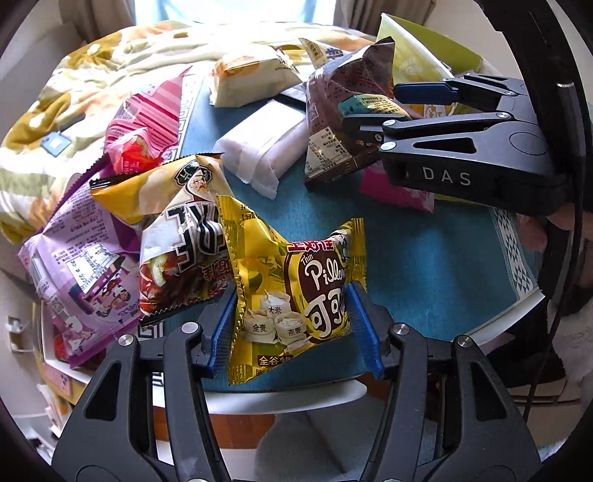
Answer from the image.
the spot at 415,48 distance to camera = 181 millimetres
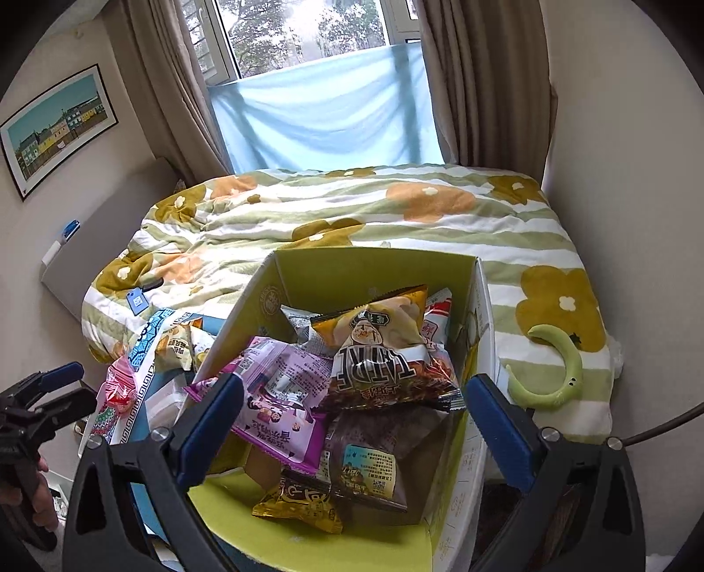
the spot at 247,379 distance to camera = 200 millimetres
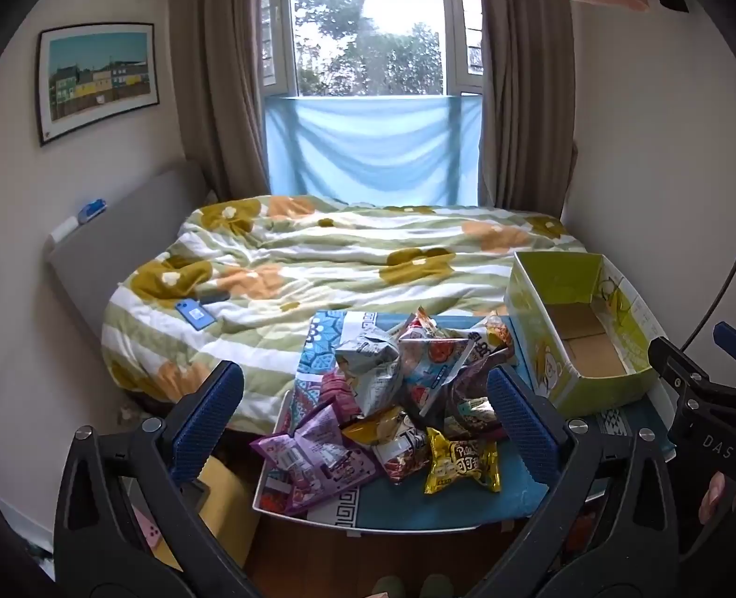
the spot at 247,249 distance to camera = 1164 millimetres
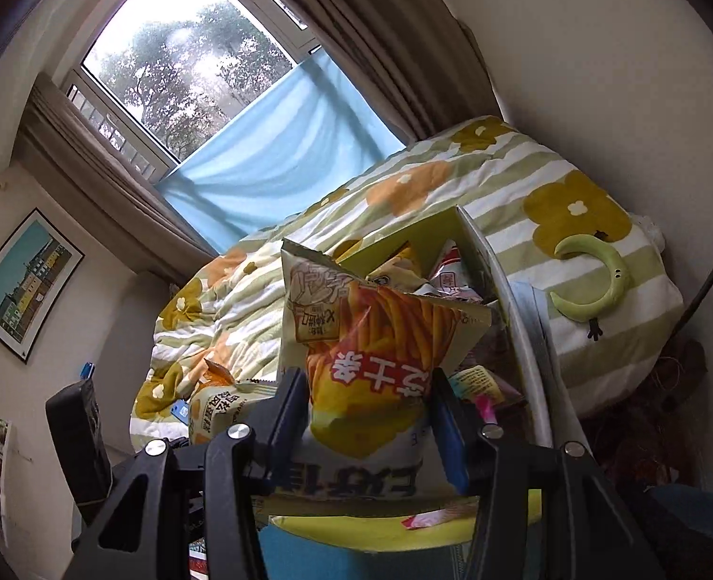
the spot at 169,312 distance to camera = 1276 millimetres
